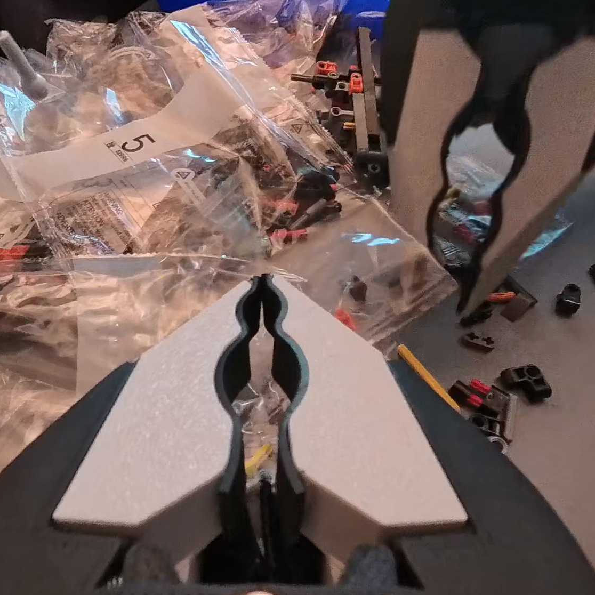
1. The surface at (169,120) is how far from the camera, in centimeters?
28.5
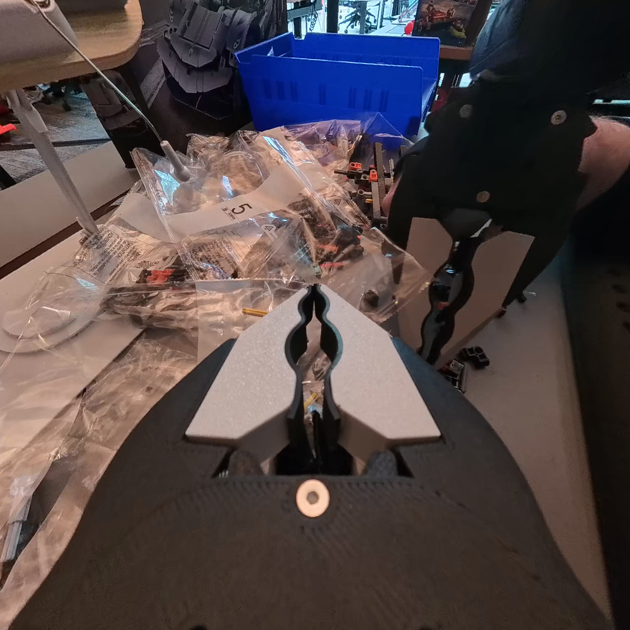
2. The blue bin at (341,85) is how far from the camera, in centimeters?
37.6
